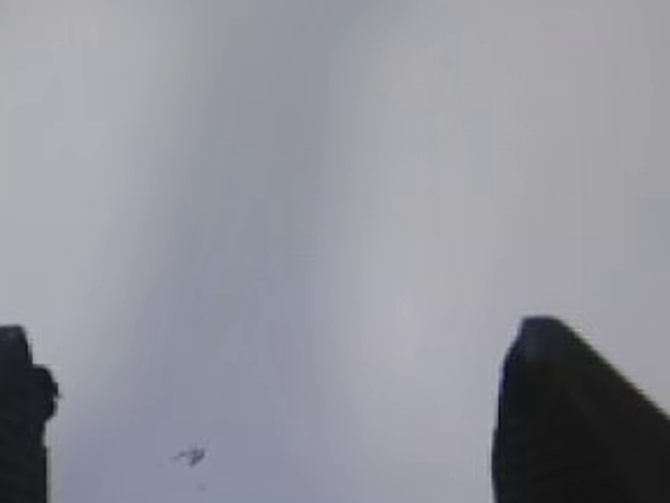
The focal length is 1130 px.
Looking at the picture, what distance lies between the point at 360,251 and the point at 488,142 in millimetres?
46

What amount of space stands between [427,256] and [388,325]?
23mm

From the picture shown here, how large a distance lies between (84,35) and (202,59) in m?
0.033

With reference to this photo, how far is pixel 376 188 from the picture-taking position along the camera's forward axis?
0.314 meters

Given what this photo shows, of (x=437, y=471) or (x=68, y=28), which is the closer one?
(x=68, y=28)

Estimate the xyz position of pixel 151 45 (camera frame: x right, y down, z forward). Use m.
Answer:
(-0.050, -0.056, 0.304)

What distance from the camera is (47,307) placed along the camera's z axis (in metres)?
0.321

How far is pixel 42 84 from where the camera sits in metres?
0.306

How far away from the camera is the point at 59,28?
0.302 meters

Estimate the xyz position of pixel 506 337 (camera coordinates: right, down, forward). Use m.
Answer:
(0.047, 0.023, 0.325)

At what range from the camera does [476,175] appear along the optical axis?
1.028 ft

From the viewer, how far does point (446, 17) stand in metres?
0.303

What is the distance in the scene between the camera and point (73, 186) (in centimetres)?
31.3

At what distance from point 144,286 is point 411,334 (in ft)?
0.249

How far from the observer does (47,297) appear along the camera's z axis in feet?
1.052

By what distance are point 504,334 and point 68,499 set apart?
0.133m

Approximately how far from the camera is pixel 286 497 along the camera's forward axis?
1.101 ft

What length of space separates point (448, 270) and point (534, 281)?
2.4 centimetres

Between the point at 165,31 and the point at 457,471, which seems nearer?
the point at 165,31

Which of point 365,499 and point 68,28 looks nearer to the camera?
point 68,28

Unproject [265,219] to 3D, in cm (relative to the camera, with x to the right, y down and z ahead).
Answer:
(-1.9, -0.9, 31.6)
